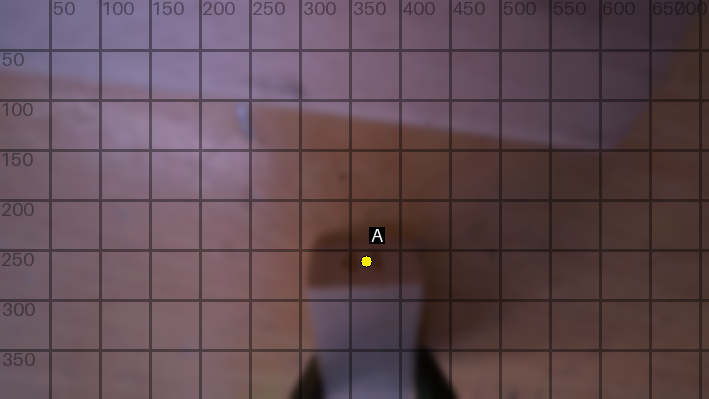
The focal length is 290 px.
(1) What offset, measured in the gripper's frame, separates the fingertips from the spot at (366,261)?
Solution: 0.0 inches to the right, 1.9 inches up, 0.5 inches back
